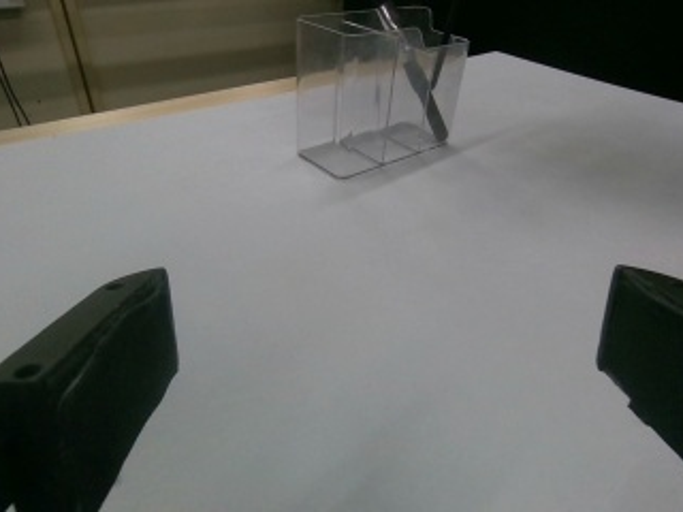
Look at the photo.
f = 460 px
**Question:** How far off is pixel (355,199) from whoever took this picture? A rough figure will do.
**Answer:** The depth is 32 cm.

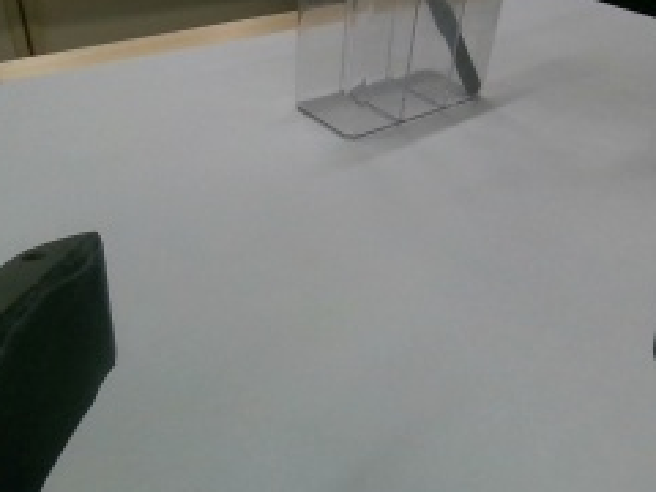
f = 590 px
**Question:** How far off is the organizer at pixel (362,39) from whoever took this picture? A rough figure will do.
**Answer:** The depth is 32 cm.

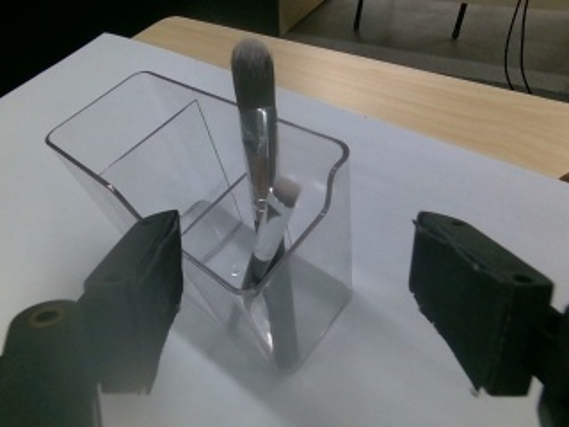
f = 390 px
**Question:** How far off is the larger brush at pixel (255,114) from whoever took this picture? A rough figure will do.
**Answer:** The depth is 14 cm.

